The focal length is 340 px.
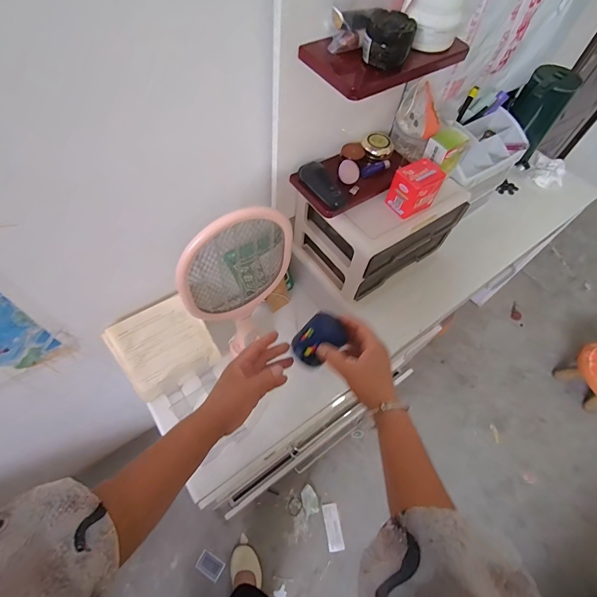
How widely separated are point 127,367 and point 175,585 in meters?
0.84

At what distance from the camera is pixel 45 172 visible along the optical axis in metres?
0.50

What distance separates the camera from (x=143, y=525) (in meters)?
0.36

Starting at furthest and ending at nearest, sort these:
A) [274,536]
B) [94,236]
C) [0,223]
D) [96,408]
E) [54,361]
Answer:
[274,536], [96,408], [54,361], [94,236], [0,223]

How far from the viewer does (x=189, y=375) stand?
844 mm

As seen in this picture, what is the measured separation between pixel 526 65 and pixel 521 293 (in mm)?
1173

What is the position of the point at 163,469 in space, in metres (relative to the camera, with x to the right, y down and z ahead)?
(-0.149, 0.189, 0.378)

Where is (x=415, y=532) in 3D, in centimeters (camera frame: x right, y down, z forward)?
(12.0, 24.0, 35.3)

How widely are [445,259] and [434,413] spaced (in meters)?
0.83

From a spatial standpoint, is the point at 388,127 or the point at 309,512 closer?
the point at 388,127

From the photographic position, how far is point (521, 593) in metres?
0.34

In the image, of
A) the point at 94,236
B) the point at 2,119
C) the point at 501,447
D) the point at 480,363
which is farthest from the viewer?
the point at 480,363

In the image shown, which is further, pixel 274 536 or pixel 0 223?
pixel 274 536

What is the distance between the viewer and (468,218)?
1.02 m

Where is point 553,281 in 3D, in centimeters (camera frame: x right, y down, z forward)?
(131.9, -8.7, 177.7)

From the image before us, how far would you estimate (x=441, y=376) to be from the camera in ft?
4.89

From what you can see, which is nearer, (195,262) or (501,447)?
(195,262)

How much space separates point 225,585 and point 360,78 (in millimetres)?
1402

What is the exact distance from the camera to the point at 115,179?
1.928ft

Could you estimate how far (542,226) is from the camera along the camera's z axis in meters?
1.02

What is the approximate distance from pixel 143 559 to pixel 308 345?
1127 mm

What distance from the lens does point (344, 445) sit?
1.29 m

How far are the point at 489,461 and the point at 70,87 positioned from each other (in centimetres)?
161.5
